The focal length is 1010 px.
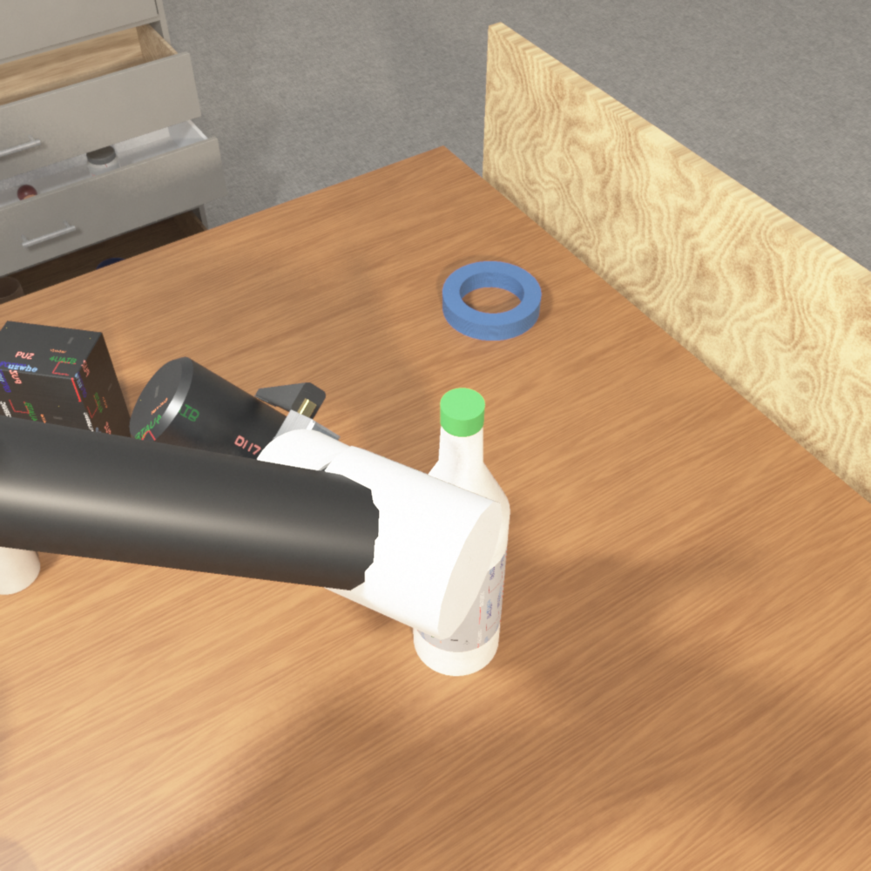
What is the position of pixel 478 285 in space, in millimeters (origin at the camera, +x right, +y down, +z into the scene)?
(52, -182, 1220)

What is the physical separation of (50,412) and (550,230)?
2.538 ft

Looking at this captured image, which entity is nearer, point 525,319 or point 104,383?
point 104,383

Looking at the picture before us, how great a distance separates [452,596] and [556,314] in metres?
0.692

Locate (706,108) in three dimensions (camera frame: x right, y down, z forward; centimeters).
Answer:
(85.4, -102.9, 317.5)

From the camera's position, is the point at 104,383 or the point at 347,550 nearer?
the point at 347,550

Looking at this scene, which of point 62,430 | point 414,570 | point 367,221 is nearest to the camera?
point 62,430

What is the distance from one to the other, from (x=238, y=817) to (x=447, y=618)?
34.7cm

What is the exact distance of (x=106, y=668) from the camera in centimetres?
88.0

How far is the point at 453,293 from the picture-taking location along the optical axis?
118.0 cm

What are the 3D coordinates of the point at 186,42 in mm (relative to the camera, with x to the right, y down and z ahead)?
(-854, -1351, 3466)

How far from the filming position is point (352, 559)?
0.542 meters

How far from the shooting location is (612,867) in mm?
767

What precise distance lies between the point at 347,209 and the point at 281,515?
87.7 centimetres

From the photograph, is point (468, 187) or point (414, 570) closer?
point (414, 570)

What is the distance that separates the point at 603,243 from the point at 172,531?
0.959m

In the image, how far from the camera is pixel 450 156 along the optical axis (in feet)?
4.647

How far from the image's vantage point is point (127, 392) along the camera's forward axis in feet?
3.629

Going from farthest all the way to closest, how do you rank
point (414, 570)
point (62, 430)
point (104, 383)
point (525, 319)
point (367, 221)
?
point (367, 221) > point (525, 319) > point (104, 383) > point (414, 570) > point (62, 430)

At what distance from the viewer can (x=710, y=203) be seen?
113.6 centimetres

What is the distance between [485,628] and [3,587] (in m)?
0.445

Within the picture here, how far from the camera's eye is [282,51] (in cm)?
342.1

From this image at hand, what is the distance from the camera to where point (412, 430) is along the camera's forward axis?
1.068 metres
